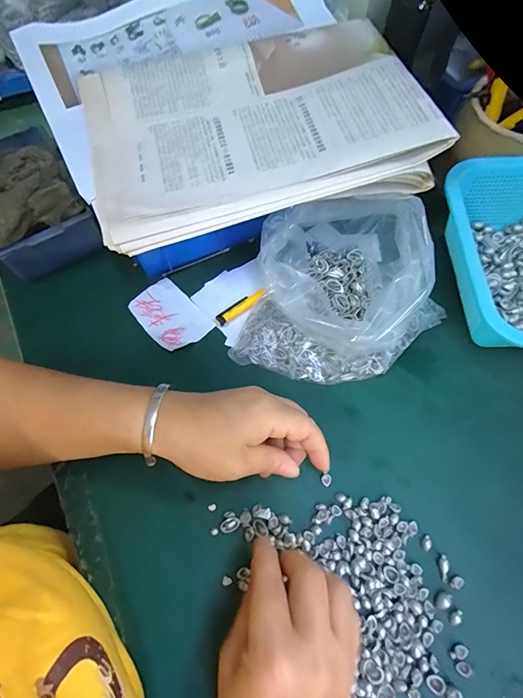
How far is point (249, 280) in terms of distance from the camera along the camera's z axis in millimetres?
390

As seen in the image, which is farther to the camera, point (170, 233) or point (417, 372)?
point (417, 372)

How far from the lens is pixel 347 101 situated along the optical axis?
1.065ft

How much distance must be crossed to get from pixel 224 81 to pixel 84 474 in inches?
14.32

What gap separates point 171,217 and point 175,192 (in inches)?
0.94

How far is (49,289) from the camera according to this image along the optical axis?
39.8 cm

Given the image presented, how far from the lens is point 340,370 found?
0.345m

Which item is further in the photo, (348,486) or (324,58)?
(324,58)

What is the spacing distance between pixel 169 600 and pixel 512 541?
27.0 centimetres

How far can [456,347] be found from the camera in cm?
37.1

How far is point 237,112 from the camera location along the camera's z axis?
1.103 feet

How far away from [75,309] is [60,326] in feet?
0.078

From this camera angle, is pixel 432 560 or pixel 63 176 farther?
pixel 63 176

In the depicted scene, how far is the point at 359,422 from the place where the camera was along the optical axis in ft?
1.112

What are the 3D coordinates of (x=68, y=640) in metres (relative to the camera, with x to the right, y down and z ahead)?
(-0.089, 0.134, 0.178)

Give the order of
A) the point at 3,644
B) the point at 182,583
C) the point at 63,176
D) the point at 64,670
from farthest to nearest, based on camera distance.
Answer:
the point at 63,176
the point at 182,583
the point at 64,670
the point at 3,644

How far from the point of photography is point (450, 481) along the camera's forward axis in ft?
1.053

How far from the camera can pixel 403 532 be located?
305 millimetres

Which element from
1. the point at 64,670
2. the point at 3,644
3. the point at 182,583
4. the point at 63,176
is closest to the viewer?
the point at 3,644

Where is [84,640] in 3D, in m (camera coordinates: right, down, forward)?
(-0.085, 0.140, 0.185)

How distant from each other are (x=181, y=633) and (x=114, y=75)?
46.7 centimetres

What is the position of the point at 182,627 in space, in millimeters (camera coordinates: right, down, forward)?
(-57, 200, 278)

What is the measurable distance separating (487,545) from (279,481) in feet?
0.558
